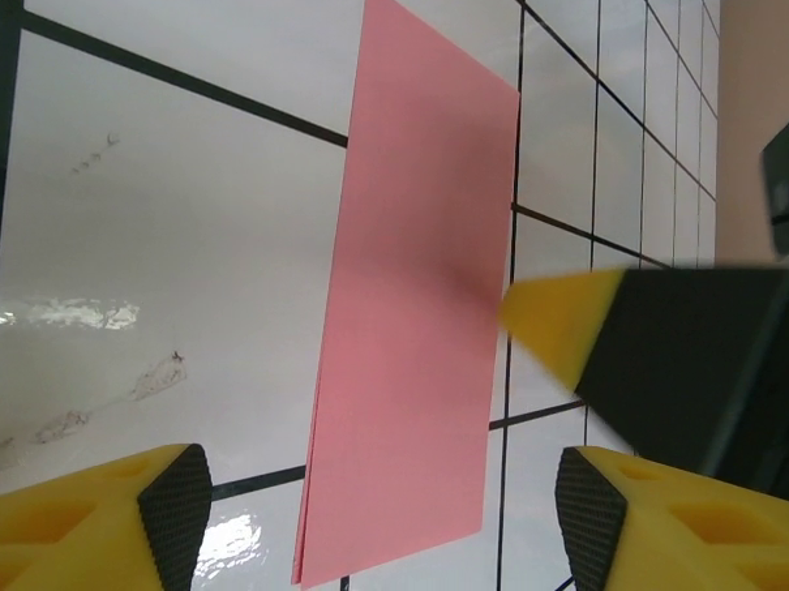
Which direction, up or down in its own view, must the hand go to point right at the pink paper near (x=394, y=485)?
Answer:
down
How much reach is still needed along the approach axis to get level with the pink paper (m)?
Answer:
0.06
